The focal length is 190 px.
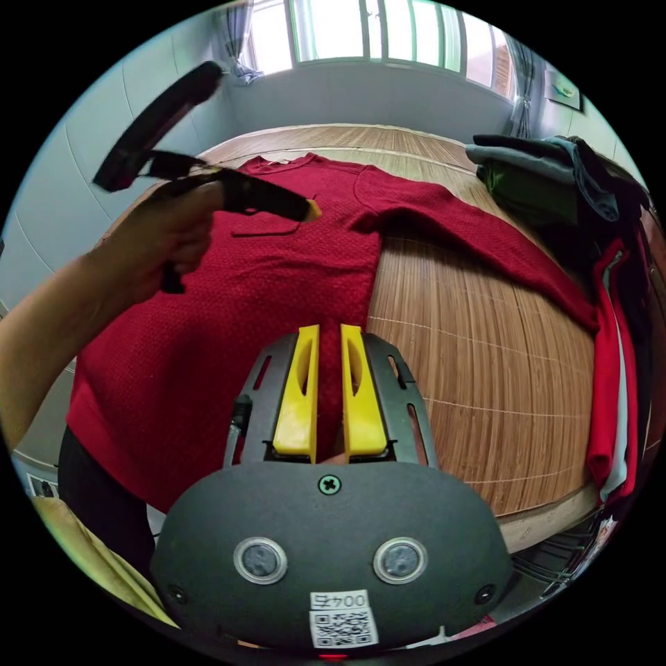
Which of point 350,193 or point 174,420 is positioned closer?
point 174,420

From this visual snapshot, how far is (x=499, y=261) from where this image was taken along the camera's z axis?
202 mm

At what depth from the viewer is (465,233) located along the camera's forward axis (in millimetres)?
234

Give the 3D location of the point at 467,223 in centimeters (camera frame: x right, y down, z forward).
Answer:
(22.1, -19.3, 24.6)

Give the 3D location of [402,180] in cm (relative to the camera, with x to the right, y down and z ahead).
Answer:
(13.4, -31.6, 30.0)

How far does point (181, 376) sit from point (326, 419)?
0.504ft

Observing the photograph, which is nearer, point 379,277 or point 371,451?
point 371,451

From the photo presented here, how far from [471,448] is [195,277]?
1.204 ft

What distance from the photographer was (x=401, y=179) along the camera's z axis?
0.30m

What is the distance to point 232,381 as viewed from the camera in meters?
0.16

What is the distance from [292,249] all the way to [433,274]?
6.92 inches

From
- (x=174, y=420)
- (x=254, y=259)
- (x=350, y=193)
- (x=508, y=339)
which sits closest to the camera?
(x=174, y=420)

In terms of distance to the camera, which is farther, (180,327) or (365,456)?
(180,327)

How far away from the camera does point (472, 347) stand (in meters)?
0.17

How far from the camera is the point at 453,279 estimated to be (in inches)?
8.12

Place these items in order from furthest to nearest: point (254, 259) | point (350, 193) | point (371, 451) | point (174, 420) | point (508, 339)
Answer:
point (350, 193) > point (254, 259) > point (508, 339) > point (174, 420) > point (371, 451)

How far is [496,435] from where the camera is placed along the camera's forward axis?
13.0 centimetres

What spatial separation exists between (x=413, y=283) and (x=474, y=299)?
0.08 meters

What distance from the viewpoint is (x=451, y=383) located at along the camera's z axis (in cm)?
15.6

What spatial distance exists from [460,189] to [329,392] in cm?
51.9

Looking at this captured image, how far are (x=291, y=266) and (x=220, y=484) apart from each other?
213mm

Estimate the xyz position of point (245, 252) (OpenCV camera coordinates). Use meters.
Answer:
(-0.121, -0.113, 0.227)

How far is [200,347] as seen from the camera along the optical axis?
172mm
